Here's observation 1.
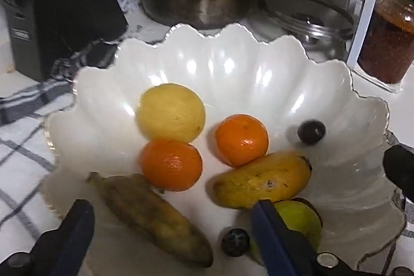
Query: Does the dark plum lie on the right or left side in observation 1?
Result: Right.
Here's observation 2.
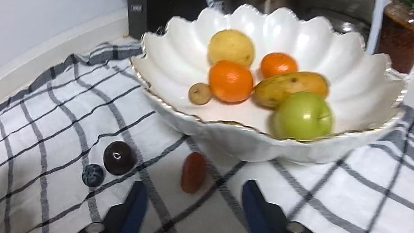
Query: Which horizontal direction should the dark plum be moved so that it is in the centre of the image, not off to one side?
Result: Right.
